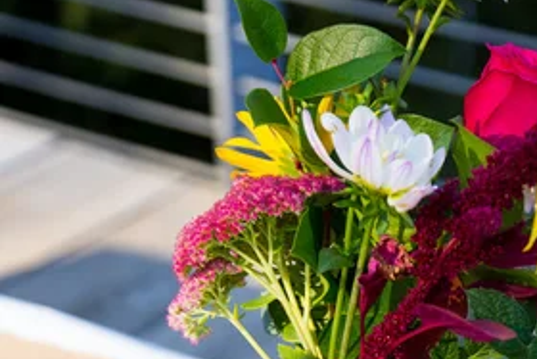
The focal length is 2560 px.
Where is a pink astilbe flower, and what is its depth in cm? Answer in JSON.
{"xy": [244, 214], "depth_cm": 114.2}
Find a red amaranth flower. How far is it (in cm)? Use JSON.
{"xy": [486, 200], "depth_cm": 110.6}
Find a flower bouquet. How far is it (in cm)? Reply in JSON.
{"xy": [405, 279], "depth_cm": 118.4}
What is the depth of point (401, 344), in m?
1.165
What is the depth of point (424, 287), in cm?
113.7
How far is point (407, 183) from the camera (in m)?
1.090
